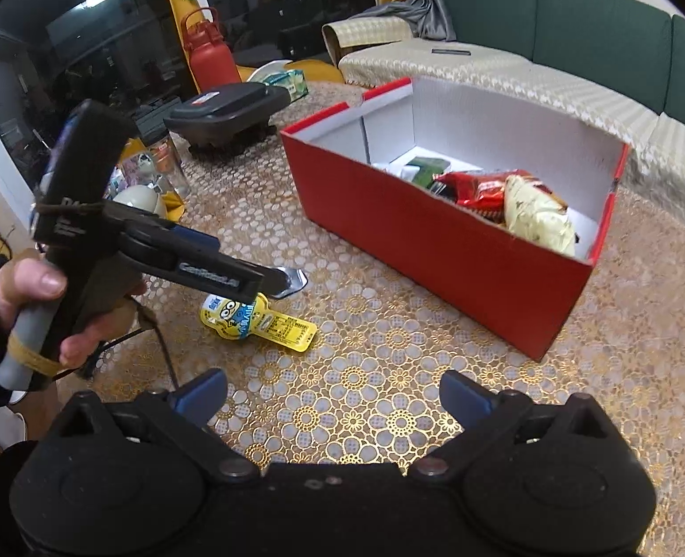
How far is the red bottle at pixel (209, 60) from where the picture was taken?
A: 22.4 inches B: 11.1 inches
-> A
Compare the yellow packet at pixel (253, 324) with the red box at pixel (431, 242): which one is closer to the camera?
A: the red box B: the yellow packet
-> A
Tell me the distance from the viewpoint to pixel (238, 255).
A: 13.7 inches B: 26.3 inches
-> A
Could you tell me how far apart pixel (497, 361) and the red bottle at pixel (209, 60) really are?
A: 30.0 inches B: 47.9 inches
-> A
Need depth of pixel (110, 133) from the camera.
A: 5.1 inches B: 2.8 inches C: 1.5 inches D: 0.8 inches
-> A
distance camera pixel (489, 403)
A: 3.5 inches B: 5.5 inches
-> A
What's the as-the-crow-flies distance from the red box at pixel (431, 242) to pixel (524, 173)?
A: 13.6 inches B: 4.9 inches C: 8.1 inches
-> B
